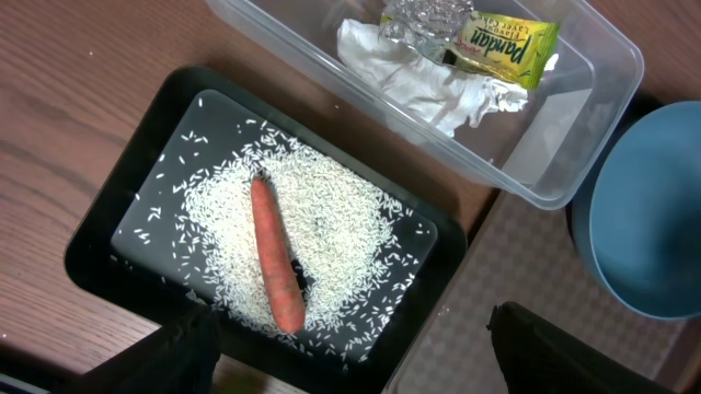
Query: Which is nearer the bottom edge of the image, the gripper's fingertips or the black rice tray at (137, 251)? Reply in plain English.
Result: The gripper's fingertips are closer to the bottom edge than the black rice tray at (137, 251).
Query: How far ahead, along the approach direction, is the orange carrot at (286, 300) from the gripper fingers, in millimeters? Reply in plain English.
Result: Projected onto the approach axis, the distance from the fingertips to the orange carrot at (286, 300) comes to 154 mm.
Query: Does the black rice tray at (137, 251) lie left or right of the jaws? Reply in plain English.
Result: The side of the gripper that the black rice tray at (137, 251) is on is the left.
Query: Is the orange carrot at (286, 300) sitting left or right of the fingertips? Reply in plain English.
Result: Horizontally, the orange carrot at (286, 300) is offset from the gripper to the left.
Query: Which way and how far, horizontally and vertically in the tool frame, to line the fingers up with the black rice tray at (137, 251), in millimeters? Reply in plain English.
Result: The sideways and vertical offset from the gripper's axis to the black rice tray at (137, 251) is 180 mm to the left and 99 mm down.
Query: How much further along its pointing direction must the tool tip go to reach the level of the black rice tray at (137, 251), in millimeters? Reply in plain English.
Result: The approach depth from the fingertips to the black rice tray at (137, 251) is about 175 mm.
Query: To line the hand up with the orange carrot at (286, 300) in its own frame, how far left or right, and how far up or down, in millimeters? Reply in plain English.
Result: Aligning the claw with the orange carrot at (286, 300) in the end effector's frame takes 54 mm to the left and 133 mm down.
